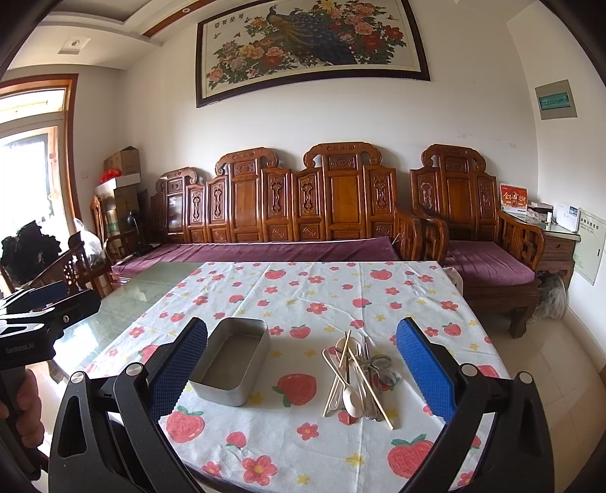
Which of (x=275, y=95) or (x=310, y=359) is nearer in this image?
(x=310, y=359)

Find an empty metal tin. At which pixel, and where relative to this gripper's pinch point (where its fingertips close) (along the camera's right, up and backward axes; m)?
[231,360], offset (-0.156, -0.195, -0.334)

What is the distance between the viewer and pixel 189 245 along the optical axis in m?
1.726

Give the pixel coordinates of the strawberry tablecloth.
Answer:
(314,303)

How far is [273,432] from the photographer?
30.1cm

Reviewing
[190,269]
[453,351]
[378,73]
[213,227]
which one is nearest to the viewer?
[453,351]

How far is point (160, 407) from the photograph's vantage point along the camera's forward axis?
0.061 meters

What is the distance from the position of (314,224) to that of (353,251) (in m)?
0.379

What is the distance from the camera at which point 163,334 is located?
545 millimetres

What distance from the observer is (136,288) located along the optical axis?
0.826 meters

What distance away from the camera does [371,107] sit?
1.300 metres

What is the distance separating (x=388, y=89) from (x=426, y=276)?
131.7 centimetres

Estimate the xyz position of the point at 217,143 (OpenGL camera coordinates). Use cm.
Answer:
(-66.7, 88.8, -161.5)

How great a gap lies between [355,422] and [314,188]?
1.412 metres

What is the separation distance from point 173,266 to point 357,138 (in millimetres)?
1369

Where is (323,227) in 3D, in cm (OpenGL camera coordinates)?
(14.5, 18.7, -153.7)

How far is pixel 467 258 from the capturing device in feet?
3.286

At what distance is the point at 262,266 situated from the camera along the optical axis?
0.945 meters

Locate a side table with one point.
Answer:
(557, 235)

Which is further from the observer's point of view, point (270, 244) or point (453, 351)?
point (270, 244)
